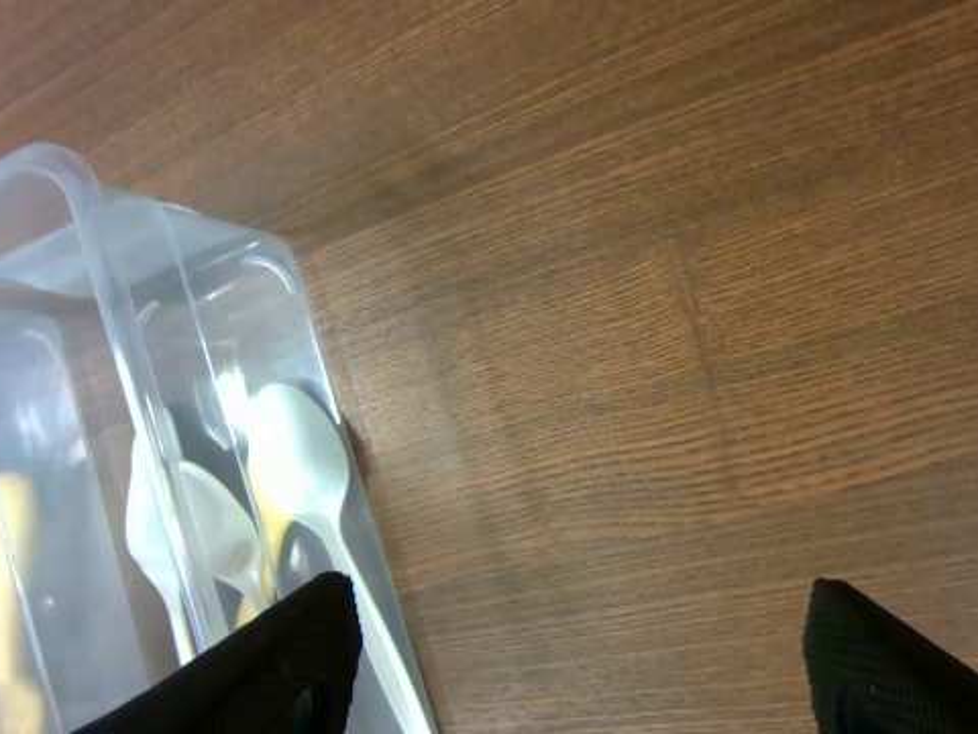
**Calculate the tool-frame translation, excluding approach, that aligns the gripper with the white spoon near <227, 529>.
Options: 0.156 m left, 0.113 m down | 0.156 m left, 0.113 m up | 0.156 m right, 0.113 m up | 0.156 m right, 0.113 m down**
0.156 m left, 0.113 m down

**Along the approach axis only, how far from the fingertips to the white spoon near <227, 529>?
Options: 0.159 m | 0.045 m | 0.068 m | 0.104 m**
0.159 m

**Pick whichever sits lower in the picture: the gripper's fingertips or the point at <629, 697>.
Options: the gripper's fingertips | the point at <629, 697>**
the point at <629, 697>

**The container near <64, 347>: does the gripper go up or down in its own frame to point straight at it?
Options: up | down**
down

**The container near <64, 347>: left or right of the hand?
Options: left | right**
left

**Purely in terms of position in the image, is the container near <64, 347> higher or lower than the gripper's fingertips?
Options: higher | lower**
higher

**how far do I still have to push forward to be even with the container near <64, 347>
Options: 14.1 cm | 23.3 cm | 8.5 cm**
23.3 cm

